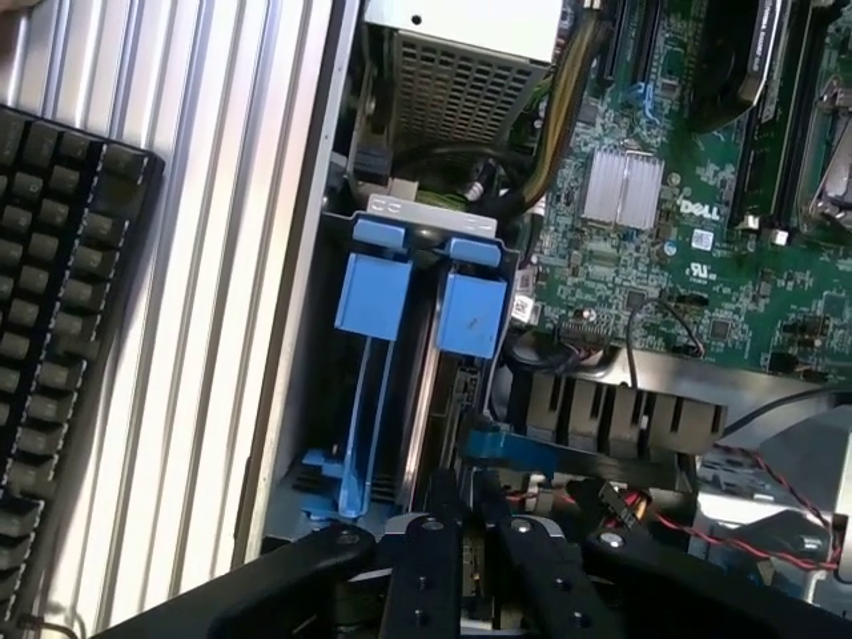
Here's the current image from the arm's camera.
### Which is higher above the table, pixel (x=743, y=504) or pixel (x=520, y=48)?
It's pixel (x=520, y=48).

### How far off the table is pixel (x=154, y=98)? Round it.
Its height is 0 centimetres.

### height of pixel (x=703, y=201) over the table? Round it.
It's 3 centimetres up.

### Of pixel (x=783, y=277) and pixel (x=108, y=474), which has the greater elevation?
It's pixel (x=783, y=277).

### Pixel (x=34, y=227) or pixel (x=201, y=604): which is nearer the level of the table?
It's pixel (x=34, y=227).

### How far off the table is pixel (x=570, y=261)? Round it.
It's 3 centimetres up.

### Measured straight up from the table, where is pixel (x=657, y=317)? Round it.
It's 3 centimetres up.

